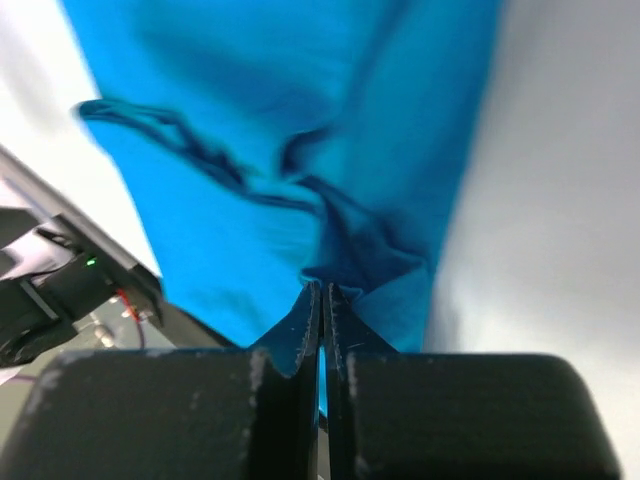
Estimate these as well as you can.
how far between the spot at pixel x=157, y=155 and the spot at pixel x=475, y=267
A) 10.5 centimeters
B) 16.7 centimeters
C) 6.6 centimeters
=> B) 16.7 centimeters
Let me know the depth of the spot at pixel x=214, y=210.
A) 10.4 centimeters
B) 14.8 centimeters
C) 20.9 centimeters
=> C) 20.9 centimeters
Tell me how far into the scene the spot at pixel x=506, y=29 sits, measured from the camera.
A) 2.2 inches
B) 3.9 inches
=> B) 3.9 inches
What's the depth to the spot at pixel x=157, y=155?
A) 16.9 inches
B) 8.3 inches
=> B) 8.3 inches
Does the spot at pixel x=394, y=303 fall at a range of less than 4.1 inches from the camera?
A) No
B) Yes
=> A) No
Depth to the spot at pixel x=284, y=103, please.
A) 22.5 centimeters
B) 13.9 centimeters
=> B) 13.9 centimeters
